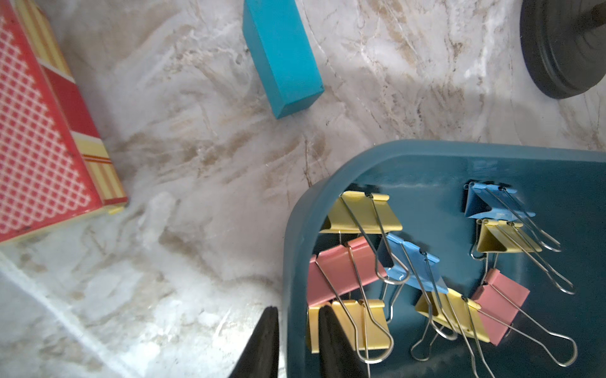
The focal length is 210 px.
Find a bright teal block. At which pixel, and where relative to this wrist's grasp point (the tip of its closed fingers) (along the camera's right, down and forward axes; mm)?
(282, 55), offset (-9, -116, 11)

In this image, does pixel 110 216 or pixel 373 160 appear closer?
pixel 373 160

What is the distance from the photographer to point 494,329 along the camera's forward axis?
16.8 centimetres

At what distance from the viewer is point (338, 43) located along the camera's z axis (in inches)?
5.54

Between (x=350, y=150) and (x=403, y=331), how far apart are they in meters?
0.137

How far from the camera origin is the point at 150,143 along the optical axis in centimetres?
11.3

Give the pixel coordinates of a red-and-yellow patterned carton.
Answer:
[42,130]

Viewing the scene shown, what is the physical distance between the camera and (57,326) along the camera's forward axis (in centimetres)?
10.6

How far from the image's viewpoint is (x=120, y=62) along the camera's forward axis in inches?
4.25

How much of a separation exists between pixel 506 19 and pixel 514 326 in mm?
251

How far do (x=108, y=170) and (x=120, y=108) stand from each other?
0.031m

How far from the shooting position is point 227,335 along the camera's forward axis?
0.130 m

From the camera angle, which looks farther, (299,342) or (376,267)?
(376,267)

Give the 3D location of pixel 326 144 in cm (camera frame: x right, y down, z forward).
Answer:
(1.8, -3.2, 14.2)

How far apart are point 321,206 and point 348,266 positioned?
7.3cm

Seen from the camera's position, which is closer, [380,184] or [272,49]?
[272,49]

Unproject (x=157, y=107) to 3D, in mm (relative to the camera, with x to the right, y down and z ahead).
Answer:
(-76, -44, 113)

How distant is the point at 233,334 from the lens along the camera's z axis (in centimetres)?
13.1

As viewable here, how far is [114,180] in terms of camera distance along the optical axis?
106 mm
